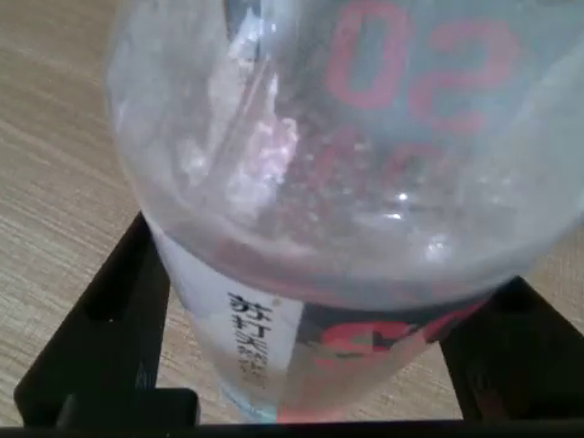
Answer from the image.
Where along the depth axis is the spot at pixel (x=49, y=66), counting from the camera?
About 0.217 m
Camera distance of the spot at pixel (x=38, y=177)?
About 0.187 m
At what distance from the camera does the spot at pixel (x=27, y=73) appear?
About 0.212 m
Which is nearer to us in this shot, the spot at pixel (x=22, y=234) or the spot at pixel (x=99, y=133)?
The spot at pixel (x=22, y=234)
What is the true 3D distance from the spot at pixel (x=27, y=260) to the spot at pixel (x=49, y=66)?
About 0.120 m
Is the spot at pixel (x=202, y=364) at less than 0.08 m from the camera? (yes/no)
No
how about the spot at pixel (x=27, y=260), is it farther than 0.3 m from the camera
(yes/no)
No
